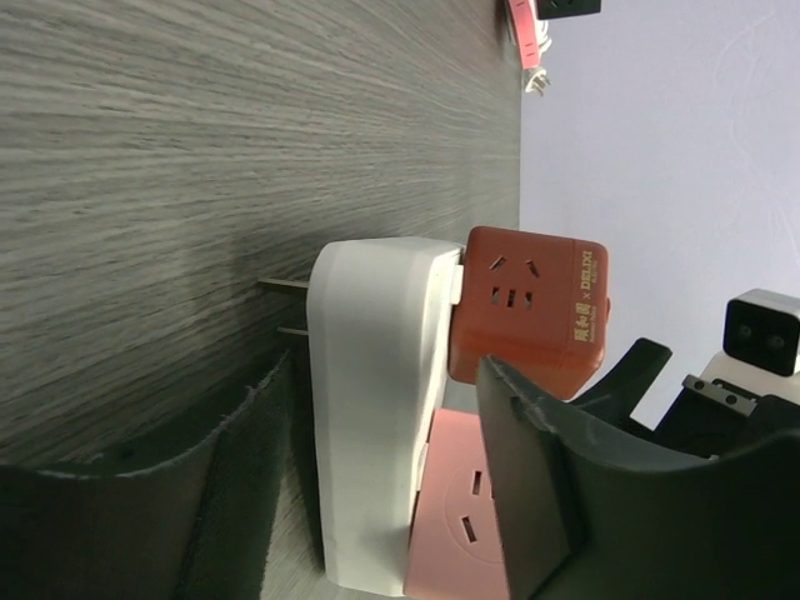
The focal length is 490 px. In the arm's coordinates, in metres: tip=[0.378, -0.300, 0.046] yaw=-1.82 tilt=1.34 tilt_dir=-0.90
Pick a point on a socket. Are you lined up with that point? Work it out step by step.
Socket: at (369, 413)
Spot straight below the gripper: (390, 362)
Error right in the image ≈ -0.016 m
Error up in the image ≈ -0.012 m
Image right, in the arm's axes = (cos(yaw), sin(yaw)) = (cos(-1.82), sin(-1.82)) = (-0.247, -0.969)
Image up, in the arm's axes = (-sin(yaw), cos(yaw)) = (0.969, -0.247)
Move = error right × image right + error up × image up = -0.016 × (-0.247, -0.969) + (-0.012) × (0.969, -0.247) = (-0.008, 0.018) m
Target = tip + move = (0.378, -0.300) + (-0.008, 0.018) = (0.370, -0.282) m
Distance to move = √((-0.008)² + 0.018²) = 0.01970 m
Lined up (within 0.02 m)? 0.01970 < 0.02, so yes
